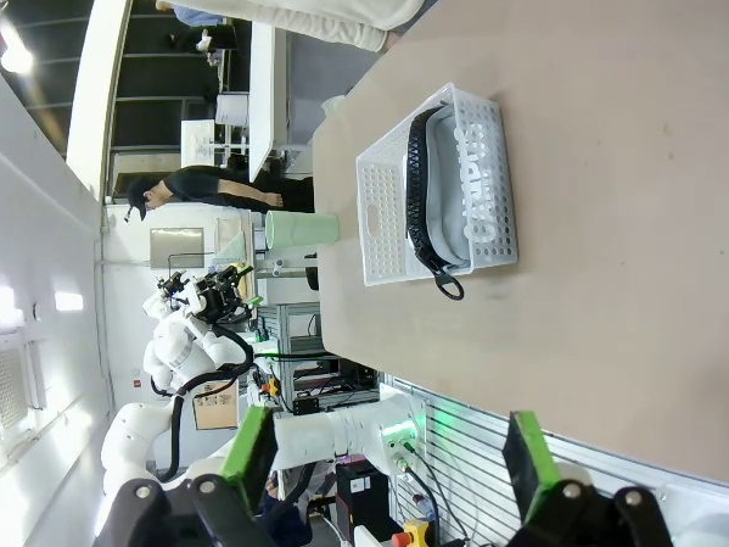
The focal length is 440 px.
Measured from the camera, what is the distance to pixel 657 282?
0.301 meters

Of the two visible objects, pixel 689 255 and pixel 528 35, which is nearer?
pixel 689 255

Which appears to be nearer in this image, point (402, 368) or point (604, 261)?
point (604, 261)

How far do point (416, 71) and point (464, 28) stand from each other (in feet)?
0.456

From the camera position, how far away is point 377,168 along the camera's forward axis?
0.732 m

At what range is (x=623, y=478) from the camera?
1.234 ft

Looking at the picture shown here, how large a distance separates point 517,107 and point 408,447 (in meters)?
0.693

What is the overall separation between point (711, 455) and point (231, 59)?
4381mm

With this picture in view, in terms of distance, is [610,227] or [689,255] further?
[610,227]

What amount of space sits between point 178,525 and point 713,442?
0.354 meters

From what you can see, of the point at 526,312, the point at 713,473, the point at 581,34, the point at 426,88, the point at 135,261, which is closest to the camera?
the point at 713,473

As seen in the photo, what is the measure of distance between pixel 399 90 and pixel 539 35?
0.337 metres

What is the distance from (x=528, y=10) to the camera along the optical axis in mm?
388

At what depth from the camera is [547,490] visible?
0.300 feet

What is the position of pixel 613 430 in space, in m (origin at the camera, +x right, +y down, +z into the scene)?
(0.232, 0.143, 0.349)

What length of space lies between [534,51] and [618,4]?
0.120m

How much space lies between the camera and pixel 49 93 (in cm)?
351.0

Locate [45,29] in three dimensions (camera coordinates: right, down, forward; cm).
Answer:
(-338.3, -264.8, 333.2)

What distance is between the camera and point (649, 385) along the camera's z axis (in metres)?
0.310

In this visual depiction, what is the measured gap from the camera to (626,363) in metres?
0.336

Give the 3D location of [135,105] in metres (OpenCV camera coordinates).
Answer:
(-2.339, -1.746, 3.934)

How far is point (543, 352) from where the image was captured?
1.445 ft

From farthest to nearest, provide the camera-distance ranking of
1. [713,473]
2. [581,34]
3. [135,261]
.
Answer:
[135,261] > [581,34] > [713,473]
